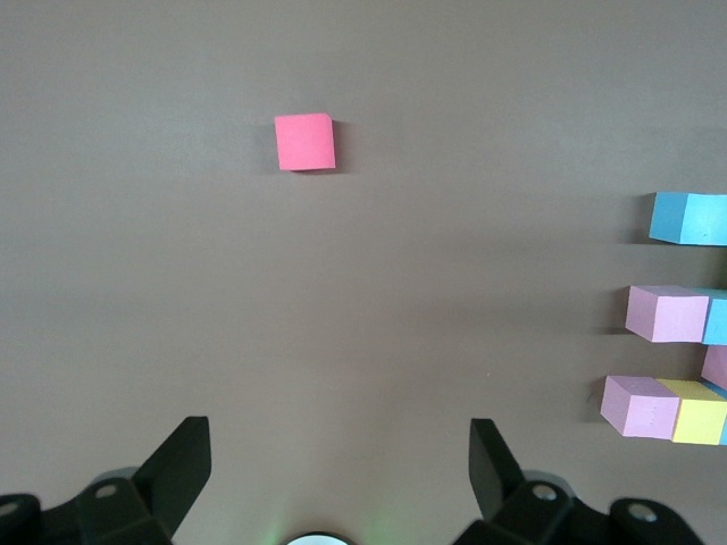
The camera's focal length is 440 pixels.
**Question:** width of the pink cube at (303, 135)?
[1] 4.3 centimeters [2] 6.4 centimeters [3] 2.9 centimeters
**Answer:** [2]

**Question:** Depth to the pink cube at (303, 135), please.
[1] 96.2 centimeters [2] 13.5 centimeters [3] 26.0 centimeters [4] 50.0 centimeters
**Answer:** [4]

